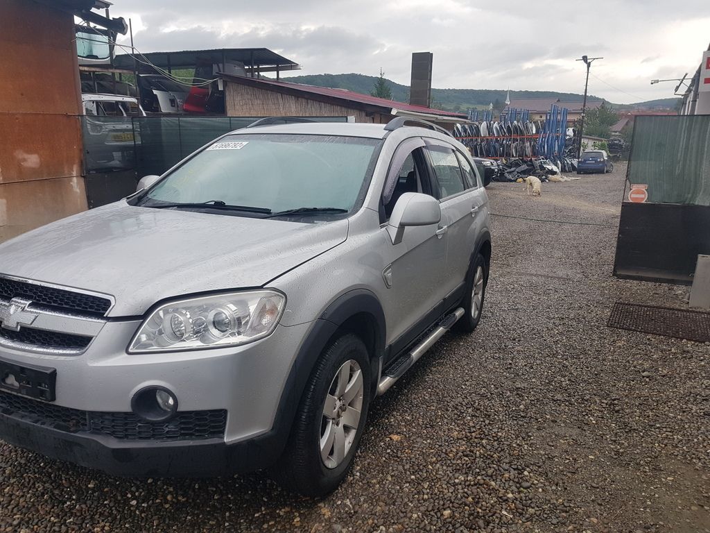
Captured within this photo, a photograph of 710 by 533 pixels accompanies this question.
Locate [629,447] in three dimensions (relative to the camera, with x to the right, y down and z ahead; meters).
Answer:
(1.65, 1.08, 3.37)

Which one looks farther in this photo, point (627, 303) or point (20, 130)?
point (20, 130)

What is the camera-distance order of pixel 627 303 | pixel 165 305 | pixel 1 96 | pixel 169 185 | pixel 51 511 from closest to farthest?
1. pixel 165 305
2. pixel 51 511
3. pixel 169 185
4. pixel 627 303
5. pixel 1 96

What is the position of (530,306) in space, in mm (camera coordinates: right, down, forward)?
(1952, 443, 6246)

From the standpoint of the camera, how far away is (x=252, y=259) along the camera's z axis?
2.45 m

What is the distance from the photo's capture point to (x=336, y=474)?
9.07ft

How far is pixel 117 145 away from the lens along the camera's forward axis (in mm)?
10500

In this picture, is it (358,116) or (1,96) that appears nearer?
(1,96)

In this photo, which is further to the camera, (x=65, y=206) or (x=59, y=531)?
(x=65, y=206)

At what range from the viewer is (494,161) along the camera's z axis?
90.0 feet

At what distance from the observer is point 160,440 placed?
2170mm

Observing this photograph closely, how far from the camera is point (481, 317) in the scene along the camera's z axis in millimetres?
5867

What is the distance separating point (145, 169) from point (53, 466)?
9.34m

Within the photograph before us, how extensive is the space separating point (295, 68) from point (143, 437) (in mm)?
20109

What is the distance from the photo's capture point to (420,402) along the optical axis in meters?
3.88

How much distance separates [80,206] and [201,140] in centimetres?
298

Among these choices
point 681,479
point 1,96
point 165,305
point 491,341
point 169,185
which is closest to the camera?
point 165,305

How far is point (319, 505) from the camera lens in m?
2.71

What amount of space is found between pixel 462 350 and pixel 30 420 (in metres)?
3.45

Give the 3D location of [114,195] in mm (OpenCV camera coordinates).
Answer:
(-4381, -1292, 10227)

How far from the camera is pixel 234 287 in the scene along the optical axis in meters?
2.24

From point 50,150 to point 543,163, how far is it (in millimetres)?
25359

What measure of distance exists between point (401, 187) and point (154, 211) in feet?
5.23
